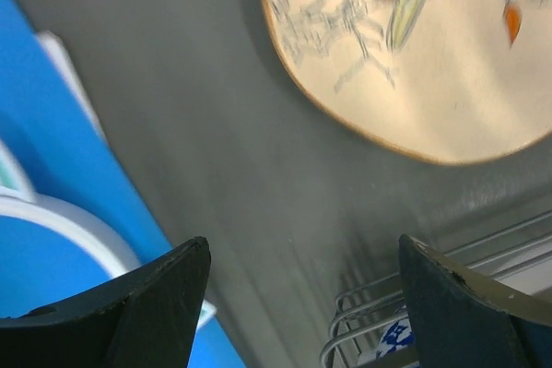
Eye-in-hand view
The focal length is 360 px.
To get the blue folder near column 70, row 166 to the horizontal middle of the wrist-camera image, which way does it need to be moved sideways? Right.
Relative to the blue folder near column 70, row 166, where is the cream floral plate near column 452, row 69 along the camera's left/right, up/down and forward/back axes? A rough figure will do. Right by 9 inches, up by 2 inches, back by 1 inch.
